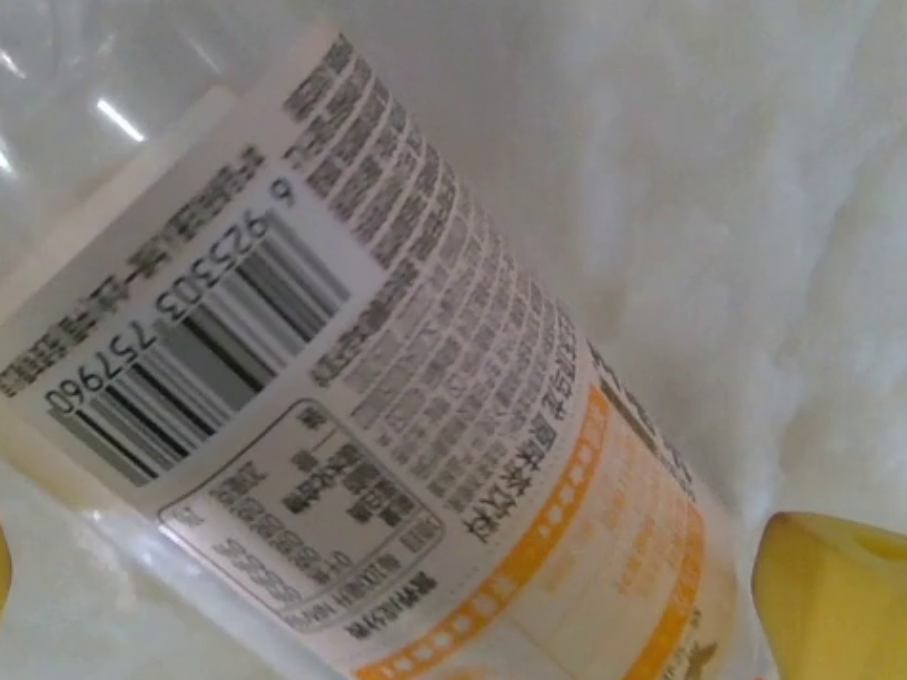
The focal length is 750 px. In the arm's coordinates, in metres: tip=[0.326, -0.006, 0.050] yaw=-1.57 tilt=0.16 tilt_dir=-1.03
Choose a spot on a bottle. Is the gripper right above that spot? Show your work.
Bottle: pixel (449, 543)
Going straight down, the gripper lands at: (381, 546)
Offset right in the picture ~ 0.004 m
Offset up in the picture ~ 0.016 m
Picture right, in the arm's axes = (cos(yaw), sin(yaw)) = (cos(-1.57), sin(-1.57)) = (0.001, -1.000)
Picture up, in the arm's axes = (-sin(yaw), cos(yaw)) = (1.000, 0.001)
Move = offset right * picture right + offset up * picture up = 0.004 * (0.001, -1.000) + 0.016 * (1.000, 0.001) = (0.016, -0.004) m
New position = tip + move = (0.326, -0.006) + (0.016, -0.004) = (0.342, -0.010) m
Distance to move = sqrt(0.016**2 + (-0.004)**2) = 0.016 m
Lined up (within 0.02 m)? 0.016 < 0.02, so yes
